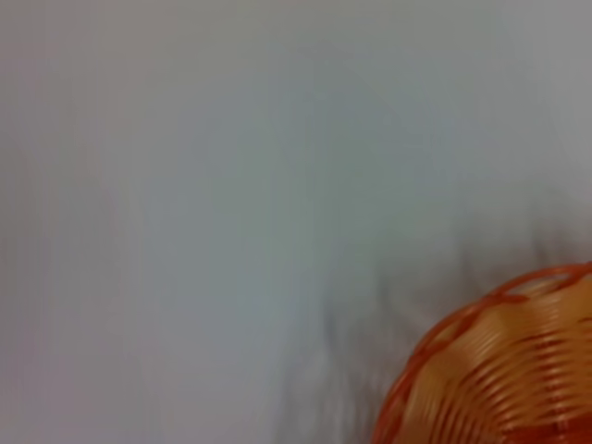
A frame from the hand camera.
In this image, the depth of the surface at (200,140) is roughly 207 millimeters.
Straight-line distance, the surface at (567,400) to the surface at (200,140): 154 millimeters.
The surface at (567,400) sits 188 millimeters from the camera.
The Euclidean distance from the surface at (155,425) to the surface at (229,312) measures 48 millimeters.
The camera sees the surface at (155,425) at a depth of 202 millimeters.
A straight line from the surface at (67,72) to the surface at (332,377) would be 148 millimeters long.
The picture puts the surface at (67,72) at a depth of 213 millimeters.
From the viewpoint of this photo, the surface at (332,377) is 197 millimeters away.
